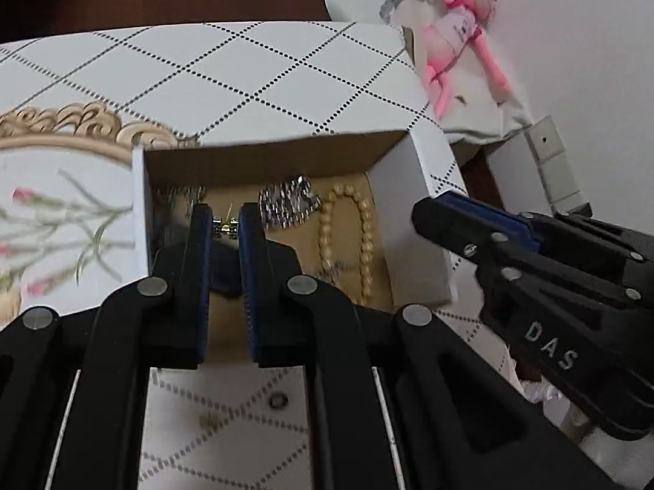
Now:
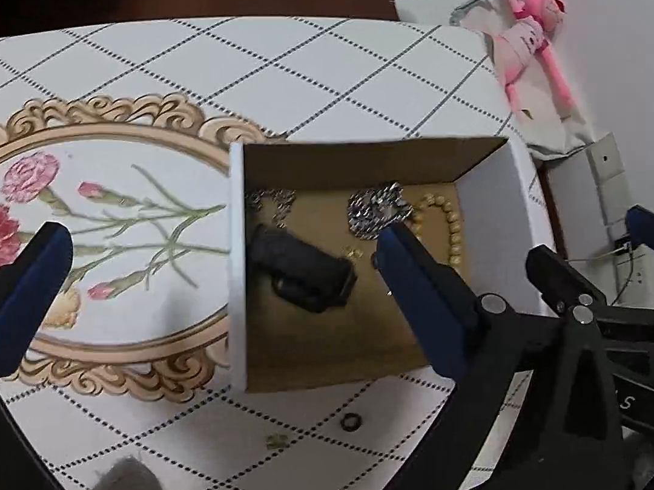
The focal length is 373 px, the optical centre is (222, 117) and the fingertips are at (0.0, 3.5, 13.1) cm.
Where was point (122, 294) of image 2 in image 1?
[56, 289]
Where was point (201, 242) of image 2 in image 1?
[122, 238]
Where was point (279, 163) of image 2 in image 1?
[182, 165]
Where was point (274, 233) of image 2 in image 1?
[181, 229]
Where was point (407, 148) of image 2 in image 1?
[302, 145]
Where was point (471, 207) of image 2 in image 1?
[380, 196]
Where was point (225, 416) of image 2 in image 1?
[157, 398]
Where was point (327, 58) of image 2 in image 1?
[238, 61]
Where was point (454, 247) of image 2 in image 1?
[366, 234]
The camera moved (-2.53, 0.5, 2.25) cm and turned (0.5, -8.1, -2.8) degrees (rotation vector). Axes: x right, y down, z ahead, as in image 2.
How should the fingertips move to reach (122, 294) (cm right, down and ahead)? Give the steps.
Same point in image 1: (56, 289)
Lens distortion: too large to triangulate
Depth by eye: about 20.7 cm
Right of the camera: about -6.2 cm
Down from the camera: about 11.0 cm
From the fingertips = (right, down, depth) - fingertips = (-6.2, 11.0, 20.7) - (0.0, 3.5, 13.1) = (-6.2, 7.5, 7.6) cm
Between the fingers? no
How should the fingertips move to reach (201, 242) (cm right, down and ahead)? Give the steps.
Same point in image 1: (122, 238)
Lens distortion: too large to triangulate
Depth by eye: about 22.5 cm
Right of the camera: about -1.3 cm
Down from the camera: about 7.9 cm
From the fingertips = (right, down, depth) - fingertips = (-1.3, 7.9, 22.5) - (0.0, 3.5, 13.1) = (-1.3, 4.4, 9.4) cm
Between the fingers? no
